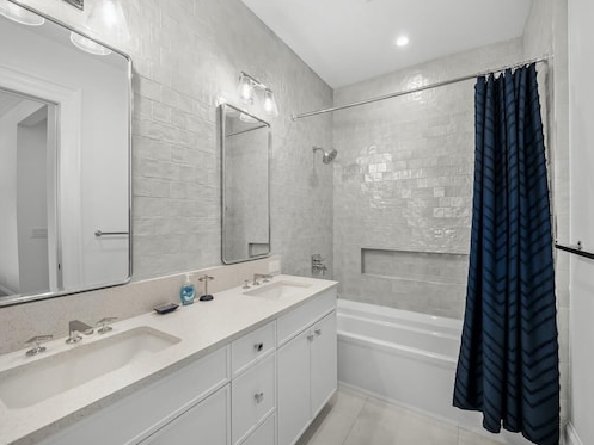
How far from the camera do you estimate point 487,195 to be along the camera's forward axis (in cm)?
154

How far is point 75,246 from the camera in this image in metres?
1.14

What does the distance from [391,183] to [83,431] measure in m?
2.71

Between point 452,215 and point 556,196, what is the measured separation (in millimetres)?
1005

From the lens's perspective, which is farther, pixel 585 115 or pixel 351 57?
pixel 351 57

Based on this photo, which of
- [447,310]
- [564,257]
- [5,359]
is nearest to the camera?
[5,359]

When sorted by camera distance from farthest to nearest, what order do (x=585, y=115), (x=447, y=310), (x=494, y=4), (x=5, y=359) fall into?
1. (x=447, y=310)
2. (x=494, y=4)
3. (x=585, y=115)
4. (x=5, y=359)

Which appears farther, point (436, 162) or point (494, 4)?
point (436, 162)

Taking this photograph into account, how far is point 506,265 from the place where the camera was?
4.86ft

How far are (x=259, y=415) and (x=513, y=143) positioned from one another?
1875 mm

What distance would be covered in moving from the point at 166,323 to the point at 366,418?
4.83ft

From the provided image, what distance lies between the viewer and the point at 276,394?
1.31m

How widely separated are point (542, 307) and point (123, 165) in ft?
6.98

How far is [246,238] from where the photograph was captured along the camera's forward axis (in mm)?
1952

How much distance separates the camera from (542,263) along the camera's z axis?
138cm

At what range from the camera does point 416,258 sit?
2657mm

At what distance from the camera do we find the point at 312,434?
166cm

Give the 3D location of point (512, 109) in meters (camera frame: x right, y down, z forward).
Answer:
(1.20, -0.63, 1.54)

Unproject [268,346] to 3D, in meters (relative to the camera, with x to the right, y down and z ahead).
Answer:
(-0.13, 0.57, 1.26)

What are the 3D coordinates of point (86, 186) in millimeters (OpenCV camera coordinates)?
(-868, -145, 1180)

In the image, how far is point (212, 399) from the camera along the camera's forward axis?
98cm

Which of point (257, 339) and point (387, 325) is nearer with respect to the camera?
point (257, 339)

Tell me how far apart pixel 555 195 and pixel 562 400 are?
3.57 feet
